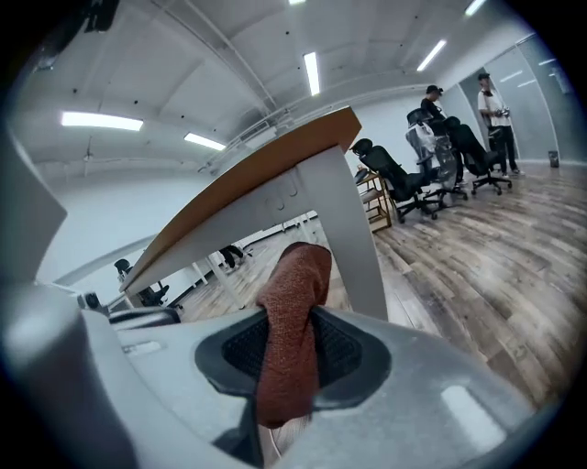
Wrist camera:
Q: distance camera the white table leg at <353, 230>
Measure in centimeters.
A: 14.4 centimeters
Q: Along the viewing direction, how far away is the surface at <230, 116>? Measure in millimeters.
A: 2622 millimeters
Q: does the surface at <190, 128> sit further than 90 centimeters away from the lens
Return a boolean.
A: True
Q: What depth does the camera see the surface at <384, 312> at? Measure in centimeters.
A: 17.1 centimeters
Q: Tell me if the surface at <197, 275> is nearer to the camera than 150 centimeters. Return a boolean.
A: False
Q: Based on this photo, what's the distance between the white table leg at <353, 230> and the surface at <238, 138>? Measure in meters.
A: 4.352 meters
